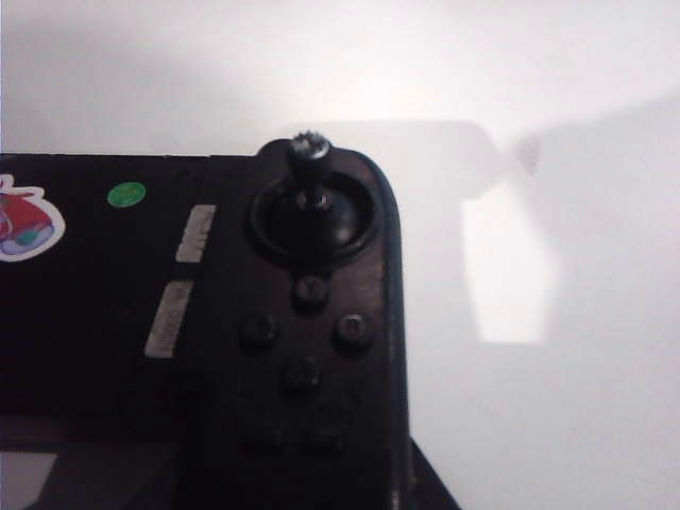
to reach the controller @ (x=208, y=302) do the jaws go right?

nope

